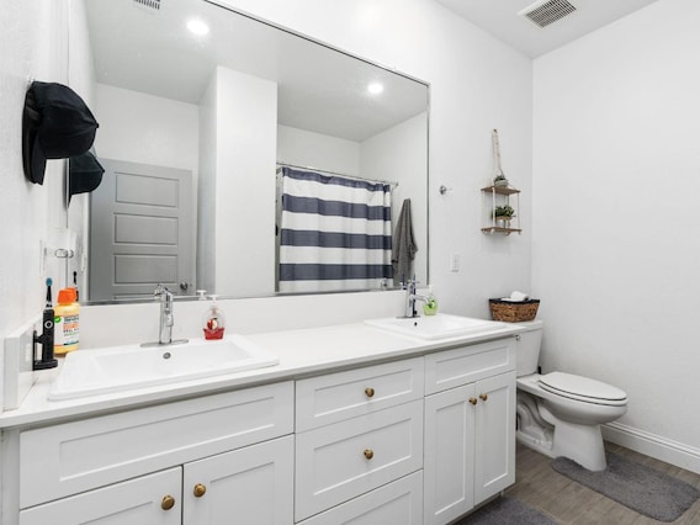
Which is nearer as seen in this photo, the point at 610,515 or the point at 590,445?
the point at 610,515

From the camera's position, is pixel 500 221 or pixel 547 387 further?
pixel 500 221

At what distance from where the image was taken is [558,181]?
2715 millimetres

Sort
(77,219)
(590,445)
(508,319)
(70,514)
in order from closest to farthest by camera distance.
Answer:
1. (70,514)
2. (77,219)
3. (590,445)
4. (508,319)

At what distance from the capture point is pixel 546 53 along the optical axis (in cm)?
281

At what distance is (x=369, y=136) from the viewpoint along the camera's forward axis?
2011mm

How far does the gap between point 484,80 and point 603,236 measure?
135 centimetres

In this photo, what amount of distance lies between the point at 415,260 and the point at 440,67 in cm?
125

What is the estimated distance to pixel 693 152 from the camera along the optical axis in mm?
2070

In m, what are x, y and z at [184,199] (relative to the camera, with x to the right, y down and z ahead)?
(-0.66, -0.25, 1.50)

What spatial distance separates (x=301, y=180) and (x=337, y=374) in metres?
0.99

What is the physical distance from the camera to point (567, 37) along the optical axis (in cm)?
261

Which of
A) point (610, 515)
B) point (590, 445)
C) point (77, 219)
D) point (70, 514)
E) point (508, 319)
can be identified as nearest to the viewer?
point (70, 514)

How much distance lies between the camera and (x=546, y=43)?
2698mm

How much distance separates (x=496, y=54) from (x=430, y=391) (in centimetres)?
245

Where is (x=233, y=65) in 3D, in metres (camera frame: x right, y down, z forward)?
(-0.50, -0.85, 1.62)

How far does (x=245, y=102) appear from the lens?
1.65m

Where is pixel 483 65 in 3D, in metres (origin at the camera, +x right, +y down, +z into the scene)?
(0.94, -1.38, 2.57)

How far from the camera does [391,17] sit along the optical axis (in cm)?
210

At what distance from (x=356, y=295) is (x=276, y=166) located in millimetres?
755

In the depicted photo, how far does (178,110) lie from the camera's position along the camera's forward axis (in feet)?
4.88

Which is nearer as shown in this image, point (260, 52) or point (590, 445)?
point (260, 52)

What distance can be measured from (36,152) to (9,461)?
70 cm
